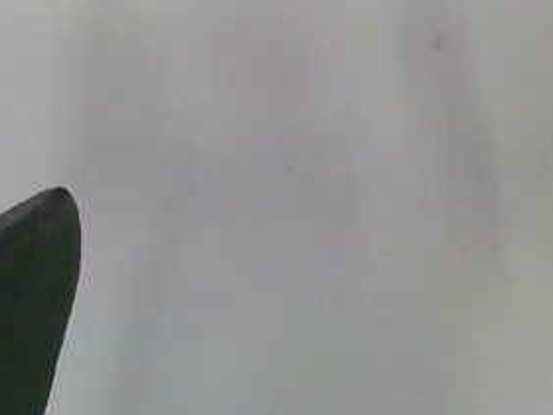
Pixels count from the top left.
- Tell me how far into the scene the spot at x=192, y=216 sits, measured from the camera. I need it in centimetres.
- Approx. 28.5 cm.
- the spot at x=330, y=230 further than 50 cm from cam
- Nope.
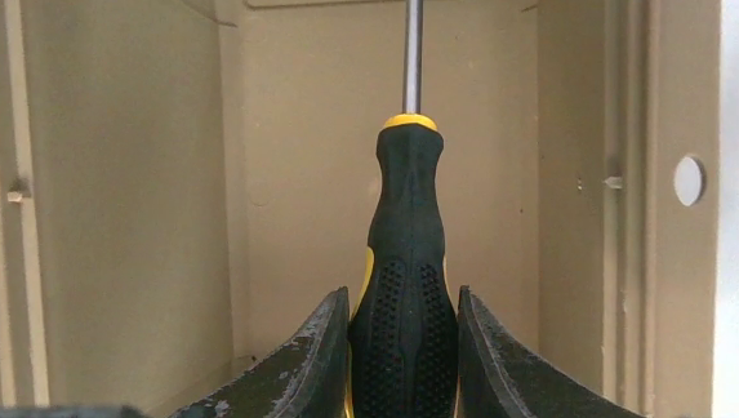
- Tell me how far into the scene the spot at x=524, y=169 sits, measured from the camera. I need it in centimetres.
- Approx. 32.7 cm.
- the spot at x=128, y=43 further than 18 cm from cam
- Yep.
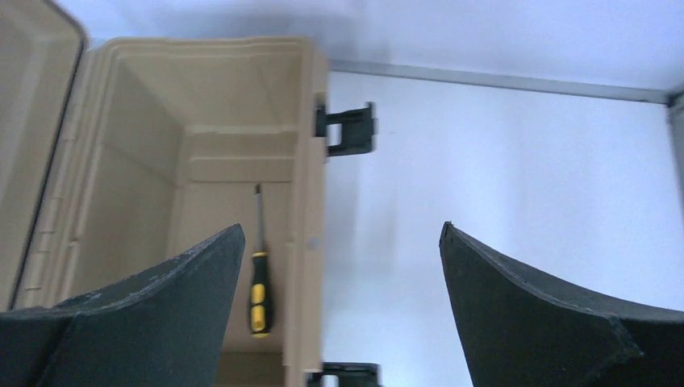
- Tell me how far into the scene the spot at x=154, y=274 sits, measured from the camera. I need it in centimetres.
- Approx. 9.3 cm.
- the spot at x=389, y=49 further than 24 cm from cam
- Yep.
